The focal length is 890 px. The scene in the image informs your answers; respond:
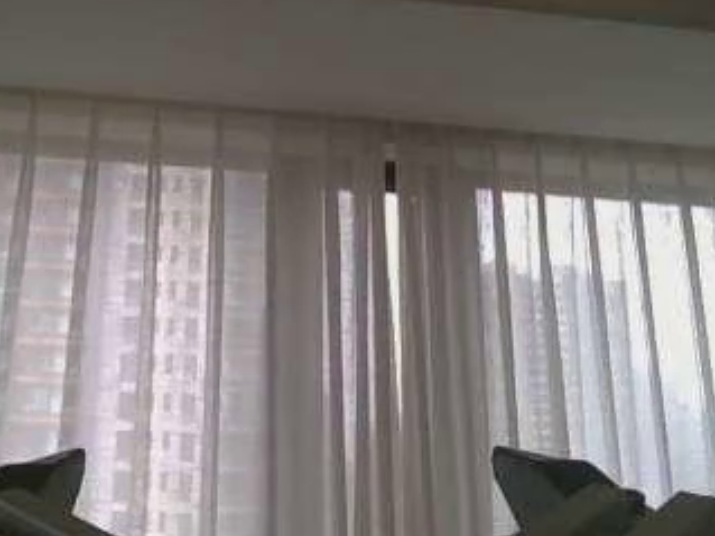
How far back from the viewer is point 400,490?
2.630 metres

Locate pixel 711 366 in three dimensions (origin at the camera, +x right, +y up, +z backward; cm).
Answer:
(113.5, -31.9, -301.7)

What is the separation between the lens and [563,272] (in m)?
2.990

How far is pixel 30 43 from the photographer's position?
7.321 feet

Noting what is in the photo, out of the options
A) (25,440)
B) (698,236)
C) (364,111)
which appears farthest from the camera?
(698,236)

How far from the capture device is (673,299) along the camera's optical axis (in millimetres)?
3057

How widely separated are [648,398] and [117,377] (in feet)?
5.471

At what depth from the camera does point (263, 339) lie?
2.631 metres

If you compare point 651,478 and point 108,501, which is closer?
point 108,501

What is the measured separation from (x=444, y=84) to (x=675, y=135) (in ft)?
2.835

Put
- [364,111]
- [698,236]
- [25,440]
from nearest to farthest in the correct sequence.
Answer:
[25,440] < [364,111] < [698,236]

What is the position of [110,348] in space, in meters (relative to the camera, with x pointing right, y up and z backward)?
(-0.712, -0.233, -2.498)

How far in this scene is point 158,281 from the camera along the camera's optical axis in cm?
259.0

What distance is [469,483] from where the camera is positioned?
8.884ft

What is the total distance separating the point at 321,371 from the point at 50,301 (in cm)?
82.6

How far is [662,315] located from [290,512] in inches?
54.93

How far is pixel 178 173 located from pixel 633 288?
153.2 centimetres

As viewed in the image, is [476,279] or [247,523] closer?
[247,523]

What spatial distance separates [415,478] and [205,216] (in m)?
1.006

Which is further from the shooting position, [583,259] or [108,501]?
[583,259]

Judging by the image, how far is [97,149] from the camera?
2643 mm

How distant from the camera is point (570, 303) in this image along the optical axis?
2.965 metres

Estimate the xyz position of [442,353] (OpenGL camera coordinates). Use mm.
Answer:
(258, -263, -2801)
